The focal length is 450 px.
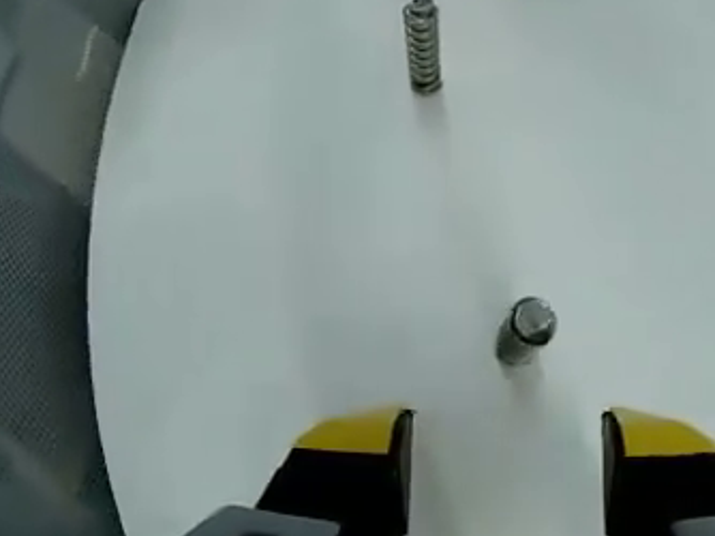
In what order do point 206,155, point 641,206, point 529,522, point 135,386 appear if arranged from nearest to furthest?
point 529,522, point 641,206, point 135,386, point 206,155

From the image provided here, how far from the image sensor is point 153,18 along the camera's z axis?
11.94 inches

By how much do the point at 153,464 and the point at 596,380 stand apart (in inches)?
8.20

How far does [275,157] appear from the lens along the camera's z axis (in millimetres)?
228

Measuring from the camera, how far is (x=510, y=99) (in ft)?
0.691

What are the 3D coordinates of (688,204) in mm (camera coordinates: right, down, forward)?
(156, -28, 173)

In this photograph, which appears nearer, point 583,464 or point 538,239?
point 583,464

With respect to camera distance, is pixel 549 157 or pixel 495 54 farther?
pixel 495 54

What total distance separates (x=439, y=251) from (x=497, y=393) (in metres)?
0.065

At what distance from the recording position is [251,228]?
0.715 feet

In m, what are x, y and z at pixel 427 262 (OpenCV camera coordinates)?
(0.030, -0.002, 0.194)

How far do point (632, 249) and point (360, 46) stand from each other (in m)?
0.186

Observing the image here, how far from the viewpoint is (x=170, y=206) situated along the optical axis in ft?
0.768

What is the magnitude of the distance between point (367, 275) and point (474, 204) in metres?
0.057

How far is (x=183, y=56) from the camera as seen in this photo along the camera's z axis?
0.274 metres

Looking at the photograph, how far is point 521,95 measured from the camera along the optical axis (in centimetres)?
21.1

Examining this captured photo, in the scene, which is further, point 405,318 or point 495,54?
point 495,54

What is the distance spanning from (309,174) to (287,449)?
127 millimetres

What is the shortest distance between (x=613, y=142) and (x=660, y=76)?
0.208ft

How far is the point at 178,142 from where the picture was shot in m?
0.247

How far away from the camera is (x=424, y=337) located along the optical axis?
0.184m

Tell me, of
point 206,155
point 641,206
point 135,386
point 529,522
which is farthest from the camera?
point 206,155

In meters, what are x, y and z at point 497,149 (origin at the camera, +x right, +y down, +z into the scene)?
(0.066, -0.057, 0.203)
